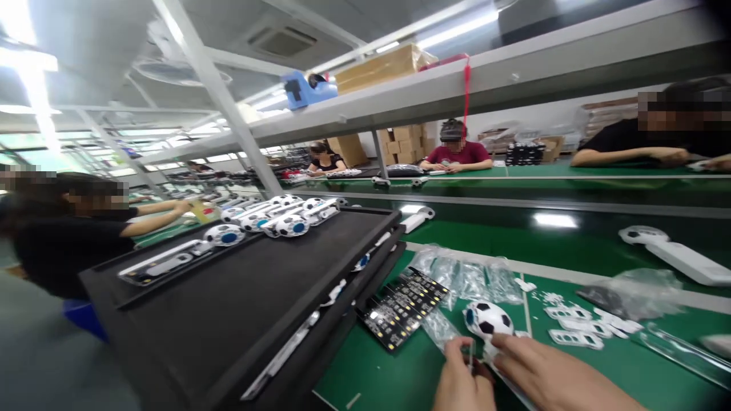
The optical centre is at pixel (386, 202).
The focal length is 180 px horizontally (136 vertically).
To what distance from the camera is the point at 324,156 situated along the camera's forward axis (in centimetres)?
207.8

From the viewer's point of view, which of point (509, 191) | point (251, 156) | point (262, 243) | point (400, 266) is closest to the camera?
point (262, 243)

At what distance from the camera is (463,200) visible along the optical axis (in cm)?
115.7

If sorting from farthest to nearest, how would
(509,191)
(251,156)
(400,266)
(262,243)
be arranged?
(509,191) → (251,156) → (400,266) → (262,243)

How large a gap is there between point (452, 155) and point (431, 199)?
0.65 m

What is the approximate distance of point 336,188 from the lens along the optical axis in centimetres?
238.6

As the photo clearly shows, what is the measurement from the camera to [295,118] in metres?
0.48

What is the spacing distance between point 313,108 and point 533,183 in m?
1.56

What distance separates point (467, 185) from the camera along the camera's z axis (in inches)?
60.69

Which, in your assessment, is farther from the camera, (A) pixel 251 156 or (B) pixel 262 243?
(A) pixel 251 156

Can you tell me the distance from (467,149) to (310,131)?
1.38 meters

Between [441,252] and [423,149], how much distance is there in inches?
224.21

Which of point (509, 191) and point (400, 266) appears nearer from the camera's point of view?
point (400, 266)

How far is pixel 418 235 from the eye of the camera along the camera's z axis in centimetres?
65.0

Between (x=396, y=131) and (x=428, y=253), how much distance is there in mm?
4964

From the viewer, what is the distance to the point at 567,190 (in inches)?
51.70

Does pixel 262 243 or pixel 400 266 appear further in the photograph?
pixel 400 266

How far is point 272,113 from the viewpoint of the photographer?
542 mm

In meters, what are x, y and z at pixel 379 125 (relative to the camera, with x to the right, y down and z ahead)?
(-0.046, -0.690, 1.212)

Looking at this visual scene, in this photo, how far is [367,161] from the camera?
602.3 centimetres

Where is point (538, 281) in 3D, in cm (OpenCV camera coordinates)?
(30.9, 21.5, 36.4)

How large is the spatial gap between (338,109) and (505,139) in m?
7.24

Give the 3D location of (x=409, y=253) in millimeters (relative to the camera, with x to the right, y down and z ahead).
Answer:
(64, 189, 497)
